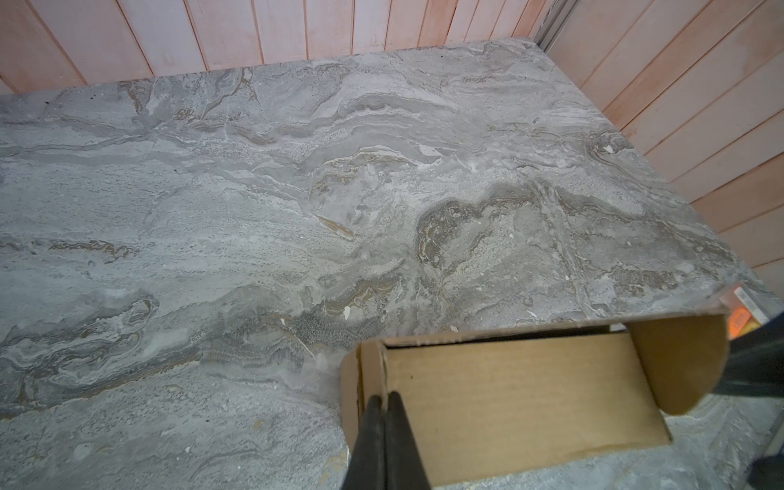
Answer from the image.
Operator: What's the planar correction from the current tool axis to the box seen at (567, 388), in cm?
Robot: Aligning the claw with the box seen at (567, 388) in the gripper frame takes 9.1 cm to the right and 3.1 cm down.
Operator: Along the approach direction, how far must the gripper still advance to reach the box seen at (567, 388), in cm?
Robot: Depth-wise, along the approach, the box seen at (567, 388) lies in front of the fingers by 3.1 cm.
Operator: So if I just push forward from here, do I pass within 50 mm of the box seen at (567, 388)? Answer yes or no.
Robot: no
